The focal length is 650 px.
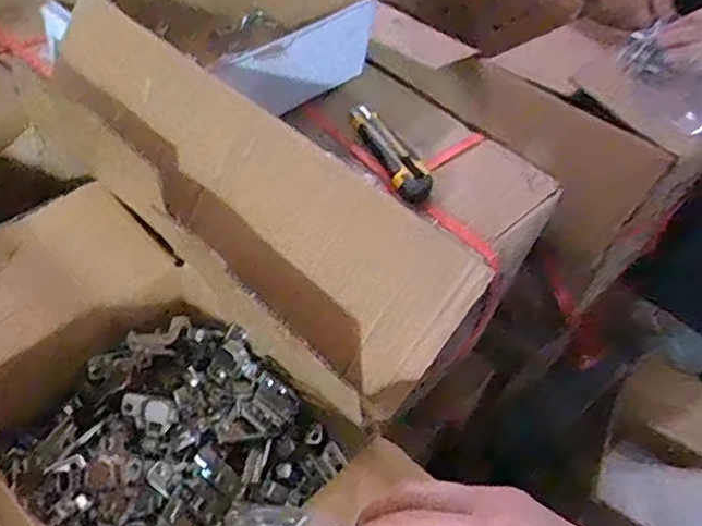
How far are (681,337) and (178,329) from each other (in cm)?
83.6

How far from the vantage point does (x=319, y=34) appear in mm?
750

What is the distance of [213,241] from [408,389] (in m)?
0.220

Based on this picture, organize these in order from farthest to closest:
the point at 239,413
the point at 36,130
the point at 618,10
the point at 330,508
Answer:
the point at 618,10 → the point at 36,130 → the point at 239,413 → the point at 330,508

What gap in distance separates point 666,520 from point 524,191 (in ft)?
1.582

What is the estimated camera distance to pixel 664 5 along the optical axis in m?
0.908

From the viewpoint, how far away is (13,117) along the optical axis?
0.647m

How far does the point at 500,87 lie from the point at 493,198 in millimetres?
153

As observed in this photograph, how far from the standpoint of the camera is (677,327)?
3.541ft

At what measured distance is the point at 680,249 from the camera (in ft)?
3.114

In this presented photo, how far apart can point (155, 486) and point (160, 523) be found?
32 millimetres

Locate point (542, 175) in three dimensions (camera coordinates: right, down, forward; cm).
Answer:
(20.2, -9.4, 73.5)

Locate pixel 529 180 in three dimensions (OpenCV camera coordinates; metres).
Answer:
(0.187, -0.088, 0.729)

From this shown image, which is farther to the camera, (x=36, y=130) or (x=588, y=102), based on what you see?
(x=588, y=102)

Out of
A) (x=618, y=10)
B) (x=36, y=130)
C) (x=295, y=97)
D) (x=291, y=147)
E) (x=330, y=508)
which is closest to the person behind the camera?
(x=330, y=508)

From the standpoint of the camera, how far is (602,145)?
2.513ft

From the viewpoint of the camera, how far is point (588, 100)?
0.798 metres

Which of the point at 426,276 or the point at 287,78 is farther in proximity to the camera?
the point at 287,78

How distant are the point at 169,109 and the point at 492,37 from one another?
74.4 centimetres

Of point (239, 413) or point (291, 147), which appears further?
point (239, 413)

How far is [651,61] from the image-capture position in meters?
0.836

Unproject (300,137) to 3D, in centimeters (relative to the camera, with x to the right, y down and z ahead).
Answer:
(-4.2, -9.9, 51.6)

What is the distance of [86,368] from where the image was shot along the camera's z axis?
0.550 metres
